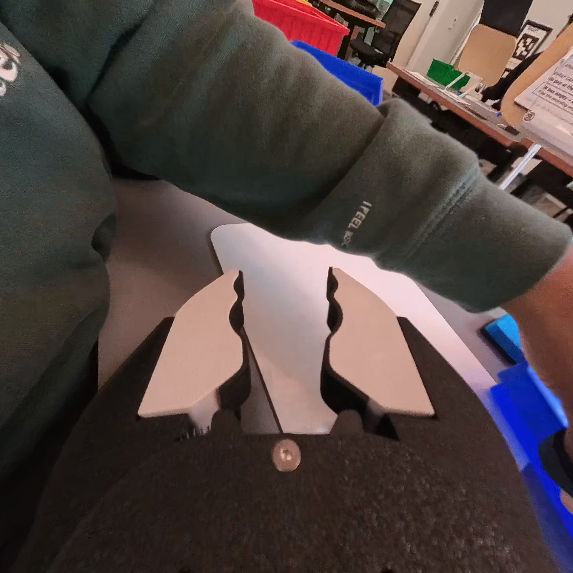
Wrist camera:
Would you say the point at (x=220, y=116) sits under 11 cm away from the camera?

no

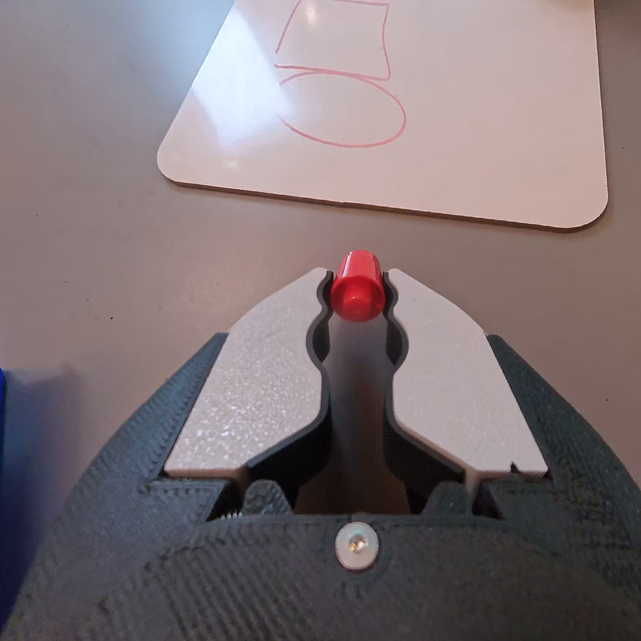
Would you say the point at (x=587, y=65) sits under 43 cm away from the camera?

yes

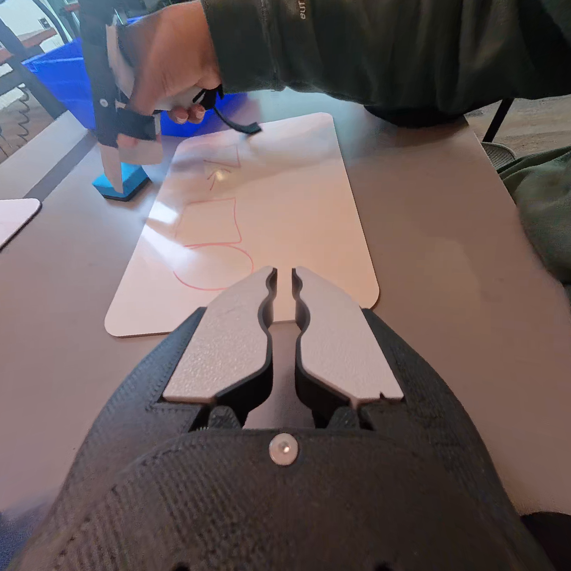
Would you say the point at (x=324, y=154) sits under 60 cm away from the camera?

yes

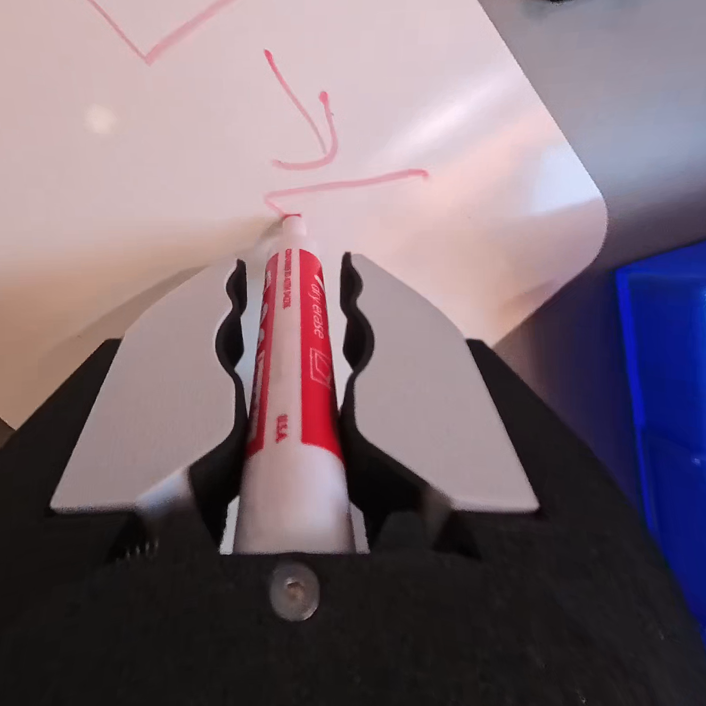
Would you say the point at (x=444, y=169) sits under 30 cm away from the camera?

yes

